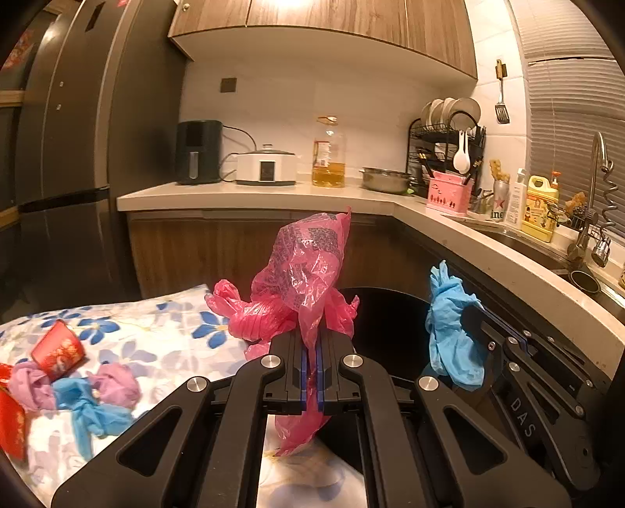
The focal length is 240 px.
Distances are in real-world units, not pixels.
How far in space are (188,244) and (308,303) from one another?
787 millimetres

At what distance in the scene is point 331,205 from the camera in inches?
29.71

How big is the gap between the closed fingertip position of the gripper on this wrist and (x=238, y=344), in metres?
0.265

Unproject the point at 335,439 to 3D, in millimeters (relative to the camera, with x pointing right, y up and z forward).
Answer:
(26, -196, 204)

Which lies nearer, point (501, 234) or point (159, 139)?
point (501, 234)

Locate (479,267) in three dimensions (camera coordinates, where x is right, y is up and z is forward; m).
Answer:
(0.316, -0.021, 0.374)

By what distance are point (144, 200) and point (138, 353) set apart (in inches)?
23.61

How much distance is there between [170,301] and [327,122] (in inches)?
37.90

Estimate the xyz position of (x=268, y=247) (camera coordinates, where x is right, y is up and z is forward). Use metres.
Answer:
(-0.139, 0.028, 0.797)

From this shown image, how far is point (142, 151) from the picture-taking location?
0.757m

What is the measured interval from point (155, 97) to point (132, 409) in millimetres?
1144

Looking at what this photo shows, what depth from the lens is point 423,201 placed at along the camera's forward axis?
0.929 m

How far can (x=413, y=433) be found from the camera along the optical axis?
0.056m

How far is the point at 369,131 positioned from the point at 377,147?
104mm

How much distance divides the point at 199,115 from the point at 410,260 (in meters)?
1.242

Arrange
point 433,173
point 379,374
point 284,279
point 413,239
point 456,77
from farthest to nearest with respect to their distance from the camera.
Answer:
point 456,77
point 433,173
point 413,239
point 284,279
point 379,374

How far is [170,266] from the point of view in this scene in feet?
2.545

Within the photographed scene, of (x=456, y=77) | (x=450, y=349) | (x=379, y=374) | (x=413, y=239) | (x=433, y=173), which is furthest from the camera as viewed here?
(x=456, y=77)

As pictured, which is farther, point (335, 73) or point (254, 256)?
point (335, 73)

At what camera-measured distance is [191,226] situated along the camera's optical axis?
0.736m

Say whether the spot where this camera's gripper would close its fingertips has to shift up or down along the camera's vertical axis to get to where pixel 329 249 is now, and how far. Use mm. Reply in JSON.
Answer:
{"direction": "up", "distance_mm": 38}

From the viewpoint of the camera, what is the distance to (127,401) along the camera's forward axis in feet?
0.557

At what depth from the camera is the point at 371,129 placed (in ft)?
3.925

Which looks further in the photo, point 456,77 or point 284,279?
point 456,77

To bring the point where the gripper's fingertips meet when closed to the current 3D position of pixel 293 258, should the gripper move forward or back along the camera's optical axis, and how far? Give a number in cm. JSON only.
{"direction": "back", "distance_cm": 2.5}

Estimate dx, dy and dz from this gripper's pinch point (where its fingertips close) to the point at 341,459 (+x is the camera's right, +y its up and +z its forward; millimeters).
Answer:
(33, -177, 54)

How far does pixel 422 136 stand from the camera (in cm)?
113.6
